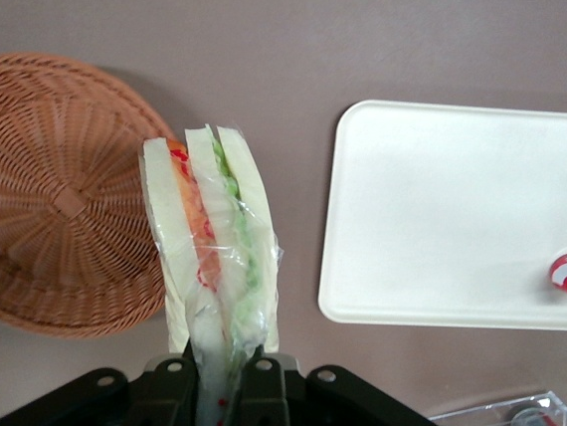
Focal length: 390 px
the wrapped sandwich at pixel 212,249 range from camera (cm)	15.5
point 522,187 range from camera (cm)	44.2
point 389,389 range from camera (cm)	52.8
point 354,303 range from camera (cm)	48.0
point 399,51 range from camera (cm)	39.0
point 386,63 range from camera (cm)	39.3
